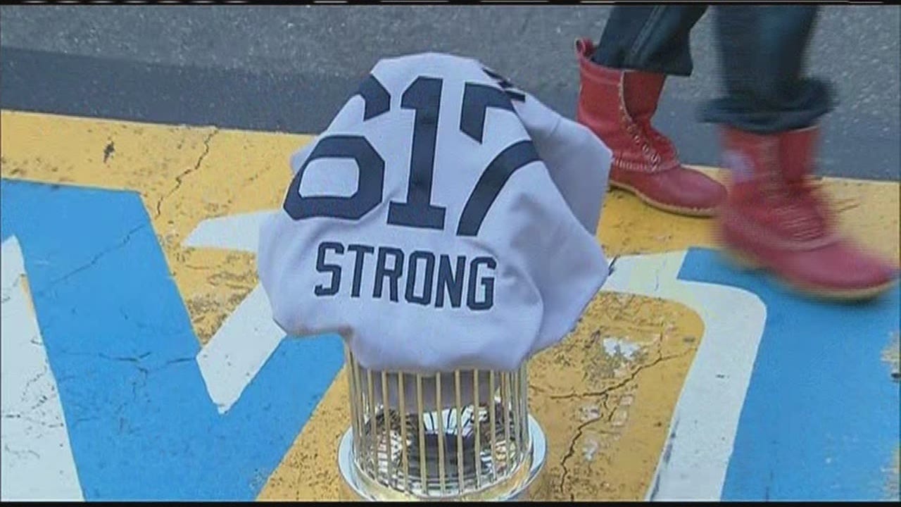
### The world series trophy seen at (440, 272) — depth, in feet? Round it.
8 feet.

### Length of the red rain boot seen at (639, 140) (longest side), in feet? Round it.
1 foot.

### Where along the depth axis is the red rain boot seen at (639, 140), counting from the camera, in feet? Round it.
11 feet.

